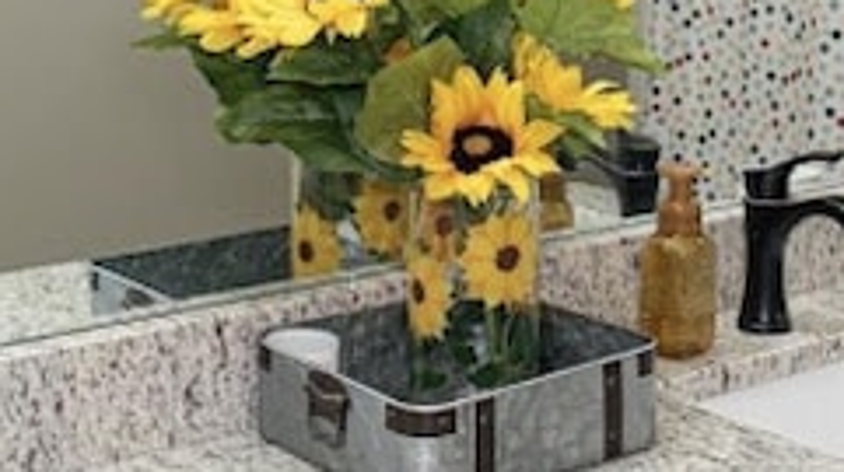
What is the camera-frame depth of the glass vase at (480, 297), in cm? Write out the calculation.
Opposite edges: (438, 203), (438, 396)
Actual size parallel to the image plane ≈ 15.9 cm
Size in the image = 396 - 203 = 193 px
Focal length ≈ 1660 px
Depth = focal length × actual size / size in the image = 1660 × 15.9 / 193 = 136.8 cm
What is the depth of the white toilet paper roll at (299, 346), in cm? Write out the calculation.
Opposite edges: (260, 339), (339, 355)
Actual size parallel to the image plane ≈ 6.7 cm
Size in the image = √((339 - 260)² + (355 - 339)²) = 81 px
Depth = focal length × actual size / size in the image = 1660 × 6.7 / 81 = 137.3 cm
